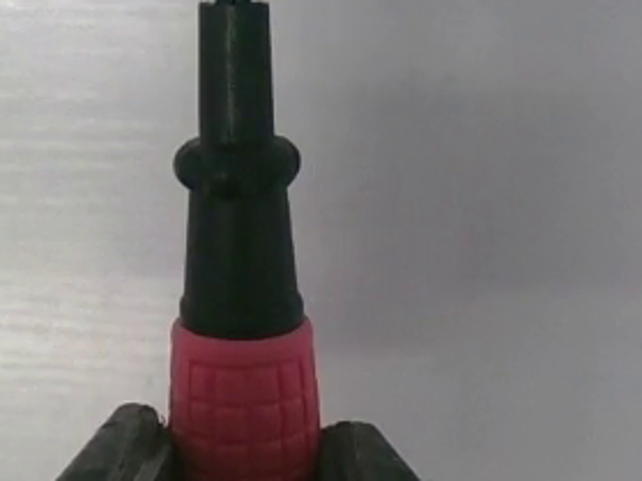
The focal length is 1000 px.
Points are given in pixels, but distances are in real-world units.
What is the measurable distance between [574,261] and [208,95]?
0.343ft

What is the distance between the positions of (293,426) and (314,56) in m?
0.079

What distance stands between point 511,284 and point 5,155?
100 millimetres

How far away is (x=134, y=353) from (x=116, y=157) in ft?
0.130

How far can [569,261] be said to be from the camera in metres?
0.198

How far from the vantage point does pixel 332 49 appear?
0.592 feet

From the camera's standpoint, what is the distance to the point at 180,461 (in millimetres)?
128

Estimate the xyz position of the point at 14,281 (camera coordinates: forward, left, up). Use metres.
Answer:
(0.188, 0.059, -0.008)

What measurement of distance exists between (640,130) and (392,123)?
4.7cm

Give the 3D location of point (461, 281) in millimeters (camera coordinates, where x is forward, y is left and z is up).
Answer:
(197, -27, -8)

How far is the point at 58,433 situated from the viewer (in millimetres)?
199

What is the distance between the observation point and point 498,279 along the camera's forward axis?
0.198 meters

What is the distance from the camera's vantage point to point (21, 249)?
18.6cm

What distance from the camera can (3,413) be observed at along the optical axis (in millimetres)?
196

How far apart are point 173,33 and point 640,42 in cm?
8.5

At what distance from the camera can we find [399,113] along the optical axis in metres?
0.185

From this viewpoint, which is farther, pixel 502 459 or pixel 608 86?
pixel 502 459

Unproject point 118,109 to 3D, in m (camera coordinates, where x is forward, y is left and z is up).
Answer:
(0.180, 0.037, 0.024)

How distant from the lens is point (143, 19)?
0.576ft
